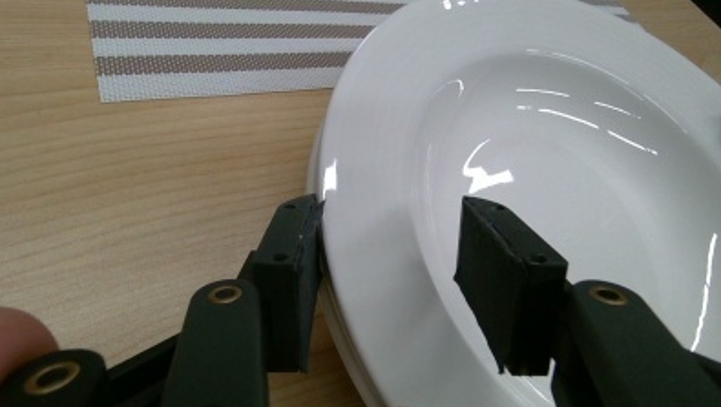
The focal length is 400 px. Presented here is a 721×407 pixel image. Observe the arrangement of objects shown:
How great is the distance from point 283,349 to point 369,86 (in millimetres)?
78

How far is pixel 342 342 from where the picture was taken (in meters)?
0.089

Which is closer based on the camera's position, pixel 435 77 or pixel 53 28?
pixel 435 77

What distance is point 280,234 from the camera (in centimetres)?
7.7

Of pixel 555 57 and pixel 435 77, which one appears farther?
pixel 555 57

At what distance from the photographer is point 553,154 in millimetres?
182

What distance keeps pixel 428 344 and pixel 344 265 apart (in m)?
0.025

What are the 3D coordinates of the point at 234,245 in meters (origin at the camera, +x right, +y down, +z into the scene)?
(-0.047, 0.016, 0.146)

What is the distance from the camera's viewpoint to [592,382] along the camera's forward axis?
0.060 meters

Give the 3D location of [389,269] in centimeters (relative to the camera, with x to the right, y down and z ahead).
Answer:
(0.7, 1.5, 9.3)

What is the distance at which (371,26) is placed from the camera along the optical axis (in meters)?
0.241

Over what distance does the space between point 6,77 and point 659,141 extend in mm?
274

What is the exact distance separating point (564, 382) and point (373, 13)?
0.776ft

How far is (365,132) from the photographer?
0.107 metres

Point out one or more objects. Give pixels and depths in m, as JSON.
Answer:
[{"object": "top plate", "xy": [561, 125], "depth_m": 0.183}]

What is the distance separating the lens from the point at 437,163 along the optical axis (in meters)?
0.151

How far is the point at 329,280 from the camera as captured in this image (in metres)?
0.089
